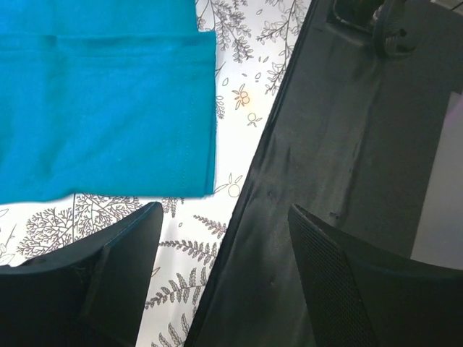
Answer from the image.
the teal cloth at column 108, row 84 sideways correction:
Left by 7.6 cm
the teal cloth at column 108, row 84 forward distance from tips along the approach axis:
8.3 cm
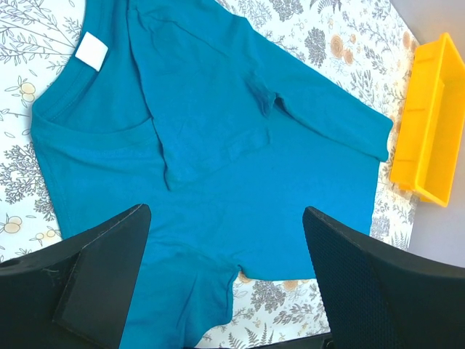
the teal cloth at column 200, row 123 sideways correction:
Left by 3.1 cm
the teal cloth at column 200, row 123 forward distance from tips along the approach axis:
18.6 cm
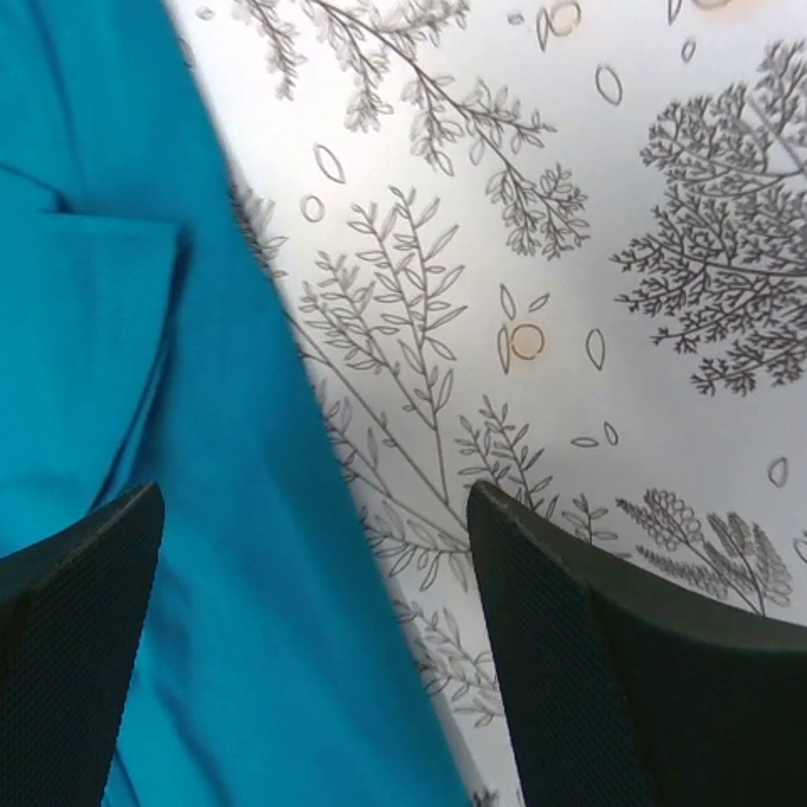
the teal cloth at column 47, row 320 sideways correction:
Left by 8.6 cm
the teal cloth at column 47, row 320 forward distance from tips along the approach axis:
7.6 cm
